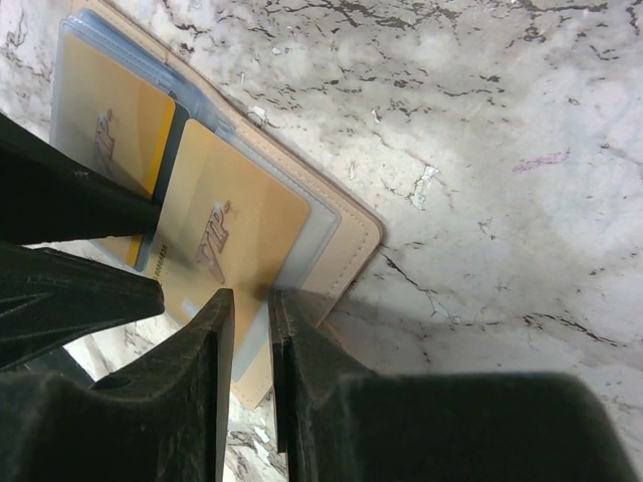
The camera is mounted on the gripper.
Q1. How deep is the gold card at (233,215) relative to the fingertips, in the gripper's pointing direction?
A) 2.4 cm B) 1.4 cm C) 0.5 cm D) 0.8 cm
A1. A)

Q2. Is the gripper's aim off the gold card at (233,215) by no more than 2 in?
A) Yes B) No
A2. A)

